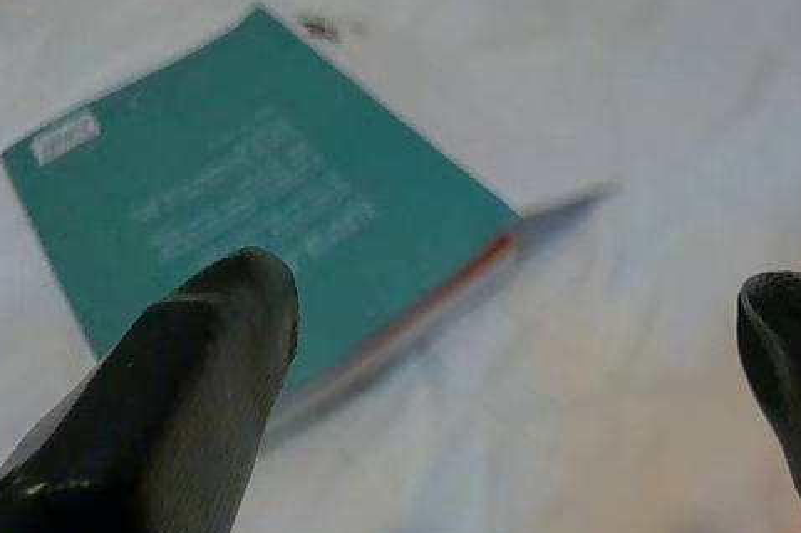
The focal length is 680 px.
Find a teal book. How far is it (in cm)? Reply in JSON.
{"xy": [247, 144], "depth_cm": 31.6}
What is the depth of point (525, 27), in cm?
38.6
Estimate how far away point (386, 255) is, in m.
0.260
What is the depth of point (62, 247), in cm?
28.5
